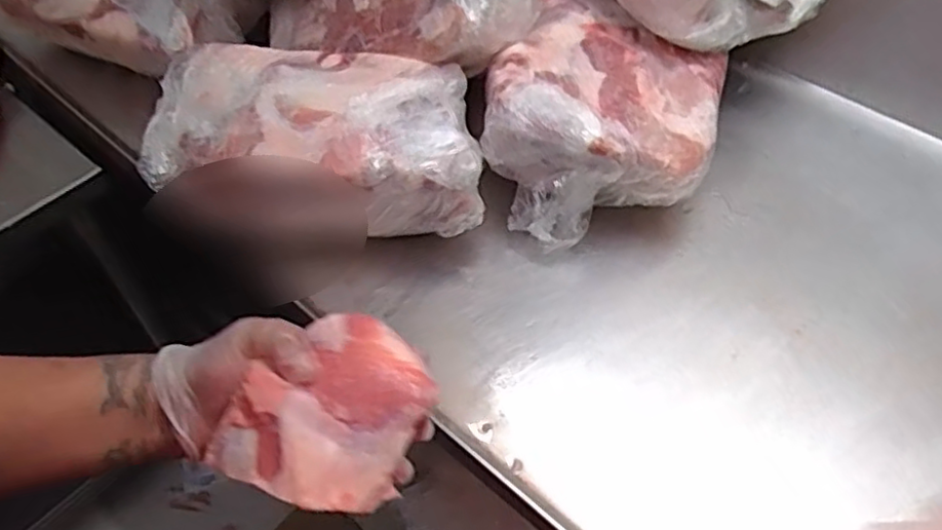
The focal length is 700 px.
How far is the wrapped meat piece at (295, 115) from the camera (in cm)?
72.1
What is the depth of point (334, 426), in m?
0.41
